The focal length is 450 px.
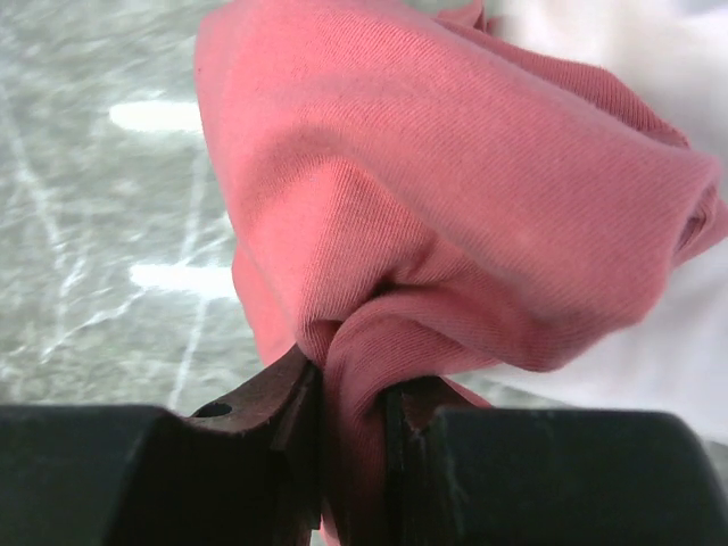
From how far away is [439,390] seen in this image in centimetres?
8.4

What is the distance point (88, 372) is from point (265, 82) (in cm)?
34.8

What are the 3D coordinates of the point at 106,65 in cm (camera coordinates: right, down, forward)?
(-16.9, -13.0, 28.0)

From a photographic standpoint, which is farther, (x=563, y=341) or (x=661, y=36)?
(x=661, y=36)

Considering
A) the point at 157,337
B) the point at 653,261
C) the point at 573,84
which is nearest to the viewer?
the point at 653,261

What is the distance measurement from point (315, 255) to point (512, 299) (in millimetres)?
46

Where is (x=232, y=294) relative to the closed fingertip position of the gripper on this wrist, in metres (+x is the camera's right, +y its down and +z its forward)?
(-0.094, -0.002, 0.167)

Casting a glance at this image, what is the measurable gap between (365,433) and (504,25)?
0.644 ft

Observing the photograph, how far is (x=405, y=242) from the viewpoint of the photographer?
3.97 inches

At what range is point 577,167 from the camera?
0.08m

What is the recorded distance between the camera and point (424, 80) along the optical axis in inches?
3.57

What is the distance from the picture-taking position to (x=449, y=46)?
0.09m

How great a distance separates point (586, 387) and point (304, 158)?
0.20 meters

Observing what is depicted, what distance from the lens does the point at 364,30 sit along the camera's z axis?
96 mm

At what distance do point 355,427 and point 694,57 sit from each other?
186 millimetres

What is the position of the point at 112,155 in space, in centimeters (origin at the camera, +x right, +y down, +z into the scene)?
(-17.6, -7.8, 29.8)

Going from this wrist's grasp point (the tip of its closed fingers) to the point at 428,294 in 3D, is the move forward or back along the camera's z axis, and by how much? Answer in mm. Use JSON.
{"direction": "back", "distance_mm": 45}

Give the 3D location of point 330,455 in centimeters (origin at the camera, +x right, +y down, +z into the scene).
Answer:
(-0.9, 4.1, 9.9)

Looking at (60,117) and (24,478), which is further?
(60,117)

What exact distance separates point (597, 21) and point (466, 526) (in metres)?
0.21

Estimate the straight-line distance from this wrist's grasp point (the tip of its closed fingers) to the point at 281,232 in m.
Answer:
0.05

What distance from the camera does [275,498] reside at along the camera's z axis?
64mm

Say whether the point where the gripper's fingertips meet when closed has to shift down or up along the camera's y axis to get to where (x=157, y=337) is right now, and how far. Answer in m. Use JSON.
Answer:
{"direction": "down", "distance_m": 0.032}

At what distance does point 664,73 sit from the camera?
0.17 m

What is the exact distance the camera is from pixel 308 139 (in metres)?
0.10

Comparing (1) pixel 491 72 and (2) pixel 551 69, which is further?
(2) pixel 551 69

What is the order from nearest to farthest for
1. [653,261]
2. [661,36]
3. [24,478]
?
[24,478] < [653,261] < [661,36]
